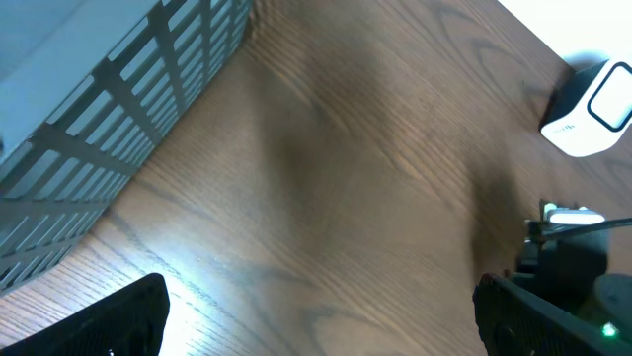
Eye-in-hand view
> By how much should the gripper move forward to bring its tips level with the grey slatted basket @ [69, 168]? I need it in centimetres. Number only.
9.6
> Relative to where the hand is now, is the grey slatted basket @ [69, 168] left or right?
left
